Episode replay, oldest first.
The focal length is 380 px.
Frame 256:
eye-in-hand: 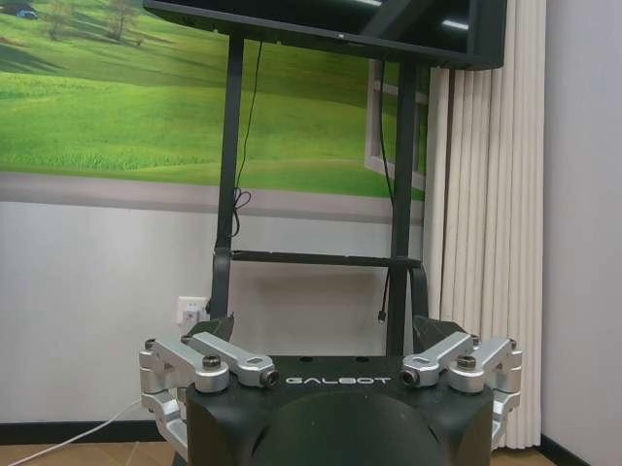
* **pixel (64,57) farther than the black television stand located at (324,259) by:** 167 millimetres
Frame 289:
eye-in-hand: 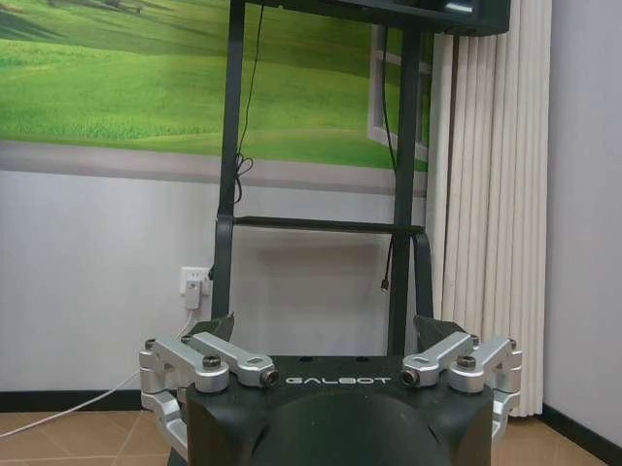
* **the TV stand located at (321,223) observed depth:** 899 millimetres
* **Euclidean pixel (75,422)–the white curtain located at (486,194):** 1333 millimetres
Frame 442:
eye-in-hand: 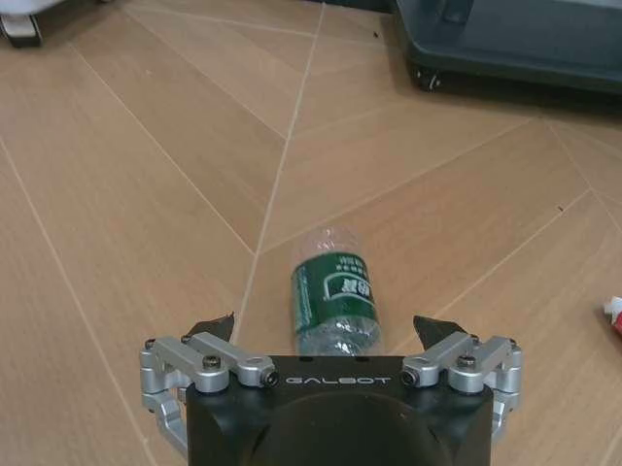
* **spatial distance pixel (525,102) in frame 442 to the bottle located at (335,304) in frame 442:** 609 millimetres
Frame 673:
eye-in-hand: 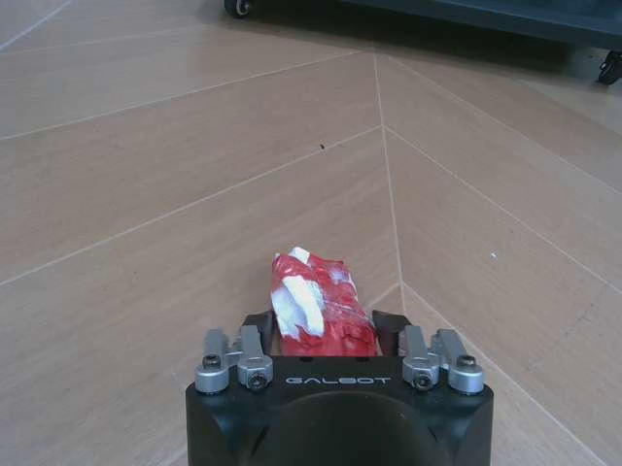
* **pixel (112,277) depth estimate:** 223 millimetres
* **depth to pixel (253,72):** 411 millimetres
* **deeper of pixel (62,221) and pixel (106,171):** pixel (106,171)
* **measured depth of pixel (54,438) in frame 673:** 167 millimetres
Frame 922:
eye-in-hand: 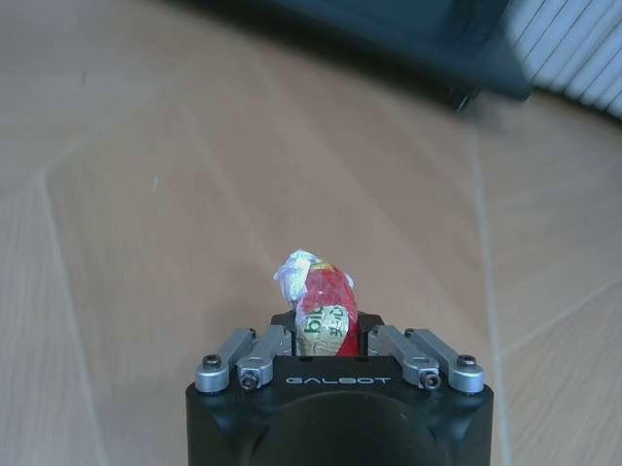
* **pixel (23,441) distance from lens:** 195 millimetres
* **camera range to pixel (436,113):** 576 millimetres
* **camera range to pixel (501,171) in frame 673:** 356 millimetres
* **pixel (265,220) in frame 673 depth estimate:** 272 millimetres
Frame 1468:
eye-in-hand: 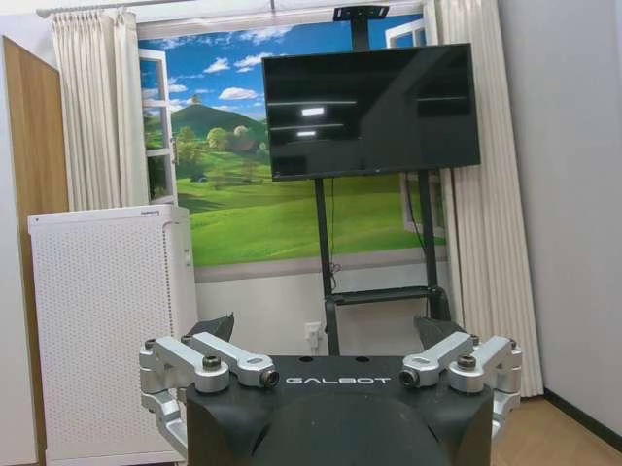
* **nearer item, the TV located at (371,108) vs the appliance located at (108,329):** the appliance
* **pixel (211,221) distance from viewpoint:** 1961 millimetres
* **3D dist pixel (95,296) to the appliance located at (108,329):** 135 millimetres
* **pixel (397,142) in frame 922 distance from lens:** 490 millimetres
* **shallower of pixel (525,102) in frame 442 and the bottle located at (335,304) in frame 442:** the bottle located at (335,304) in frame 442
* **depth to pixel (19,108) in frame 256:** 1062 millimetres
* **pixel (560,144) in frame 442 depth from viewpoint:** 559 millimetres
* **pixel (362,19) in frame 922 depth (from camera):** 508 millimetres
